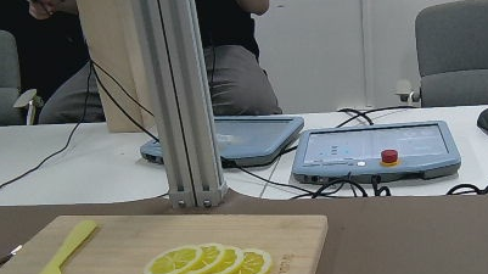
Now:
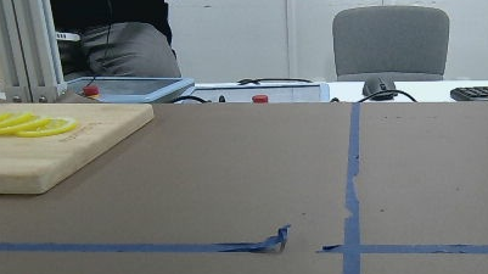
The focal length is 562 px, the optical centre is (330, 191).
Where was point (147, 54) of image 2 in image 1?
[244, 82]
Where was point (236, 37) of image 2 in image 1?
[310, 35]
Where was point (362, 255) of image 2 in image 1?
out of view
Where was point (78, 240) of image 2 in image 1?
out of view
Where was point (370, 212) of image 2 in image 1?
out of view
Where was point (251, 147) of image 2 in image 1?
out of view
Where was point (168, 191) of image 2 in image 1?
out of view
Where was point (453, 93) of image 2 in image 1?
out of view
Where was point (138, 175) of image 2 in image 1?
out of view
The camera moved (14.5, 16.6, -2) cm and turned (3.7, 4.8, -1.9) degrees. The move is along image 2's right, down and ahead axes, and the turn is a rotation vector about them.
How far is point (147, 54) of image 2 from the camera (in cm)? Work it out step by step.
Match in image 1: (244, 82)
Lens distortion: small
Corrected for the turn = (244, 82) rotated by (-3.7, -4.8, 1.9) degrees = (199, 114)
Shift in y = 114 − 54 = 60 px
Pixels from centre = 114 − 191 = -77 px
Depth = (focal length × move down − pixels from centre × move ahead) / shift = (562 × 16.6 − (-77) × (-2)) / 60 = (9329.2 − 154) / 60 = 9175.2 / 60 = 152.9 cm
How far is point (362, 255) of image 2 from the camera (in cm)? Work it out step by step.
Match in image 1: out of view, so can't triangulate
Estimated depth ≈ 33.8 cm
